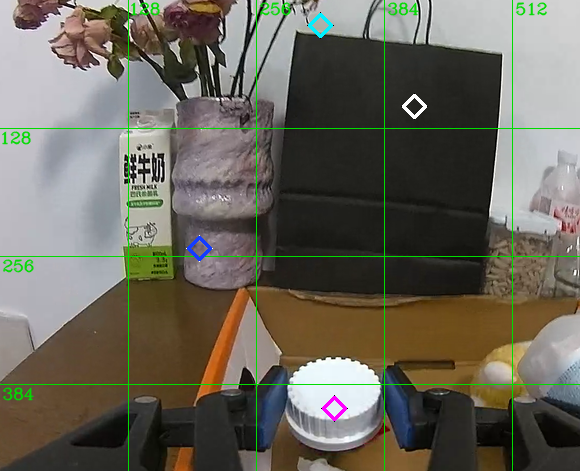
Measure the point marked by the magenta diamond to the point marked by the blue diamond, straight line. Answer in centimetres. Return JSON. {"answer_cm": 40.3}
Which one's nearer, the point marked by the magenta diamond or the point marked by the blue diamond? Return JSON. {"answer": "point marked by the magenta diamond"}
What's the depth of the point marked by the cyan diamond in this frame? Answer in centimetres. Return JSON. {"answer_cm": 52.0}
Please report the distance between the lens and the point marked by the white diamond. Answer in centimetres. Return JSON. {"answer_cm": 43.1}
